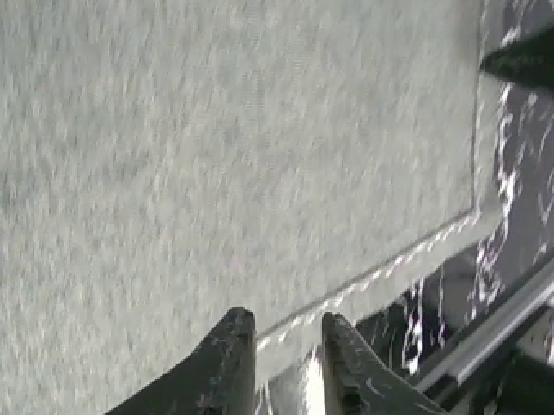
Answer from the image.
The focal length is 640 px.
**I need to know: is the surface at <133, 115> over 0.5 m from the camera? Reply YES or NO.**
NO.

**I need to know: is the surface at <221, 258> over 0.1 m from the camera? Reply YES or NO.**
YES.

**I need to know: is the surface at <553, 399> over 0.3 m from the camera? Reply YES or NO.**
YES.

